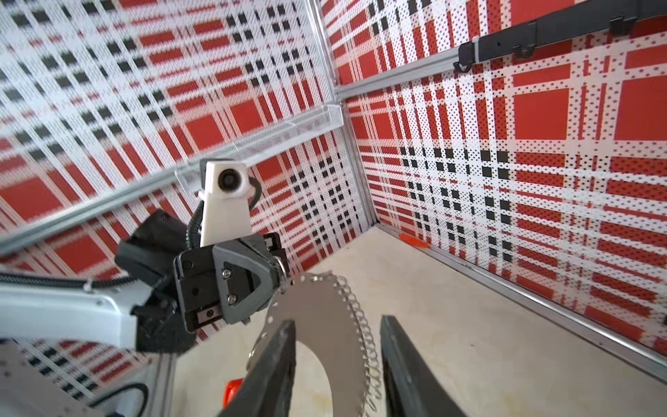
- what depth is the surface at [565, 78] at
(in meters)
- 0.313 m.
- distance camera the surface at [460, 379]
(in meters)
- 0.399 m.
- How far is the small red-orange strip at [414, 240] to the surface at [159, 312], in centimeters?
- 66.4 cm.
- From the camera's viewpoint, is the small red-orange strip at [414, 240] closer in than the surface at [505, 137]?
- No.
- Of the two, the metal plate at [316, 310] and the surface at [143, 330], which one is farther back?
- The surface at [143, 330].
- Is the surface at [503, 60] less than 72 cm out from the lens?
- Yes.
